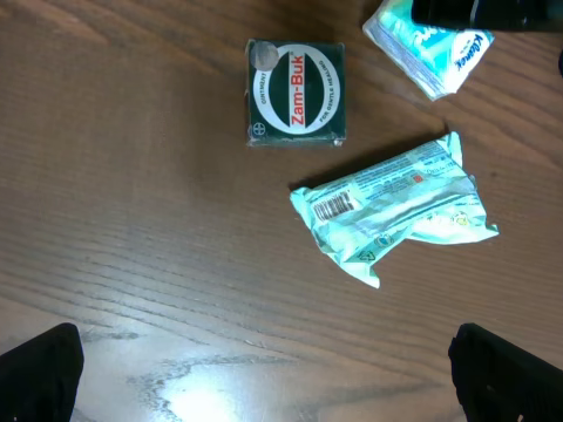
Query: What distance is the green packet near x=406, y=199 from the robot's fingertips (inches)?
Result: I estimate 6.9 inches.
Query: Determine the left-right offset of the barcode near x=336, y=205 from the fingertips. (Unit: inches)
Result: It's 1.8 inches right.
Query: What planar move lines the claw up with the small box near x=297, y=69, no forward motion (inches)?
Result: Slide 0.8 inches right and 1.9 inches up.
Query: How far forward, along the gripper's axis, is the small box near x=297, y=69 from the tips of the jaws (inches)?
Result: Around 7.2 inches forward.
